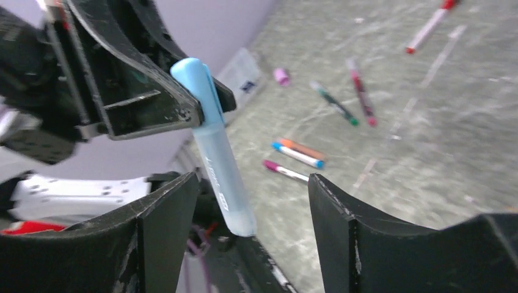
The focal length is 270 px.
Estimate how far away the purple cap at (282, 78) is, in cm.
60.8
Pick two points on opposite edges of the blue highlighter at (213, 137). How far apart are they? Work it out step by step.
Real size ~ 11.9 cm
Edges: (185, 58), (249, 235)
Size in pixels = sqrt((249 - 185)**2 + (235 - 58)**2) = 188 px
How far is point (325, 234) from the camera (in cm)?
10.7
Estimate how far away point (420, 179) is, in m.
0.318
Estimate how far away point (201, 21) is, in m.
0.676
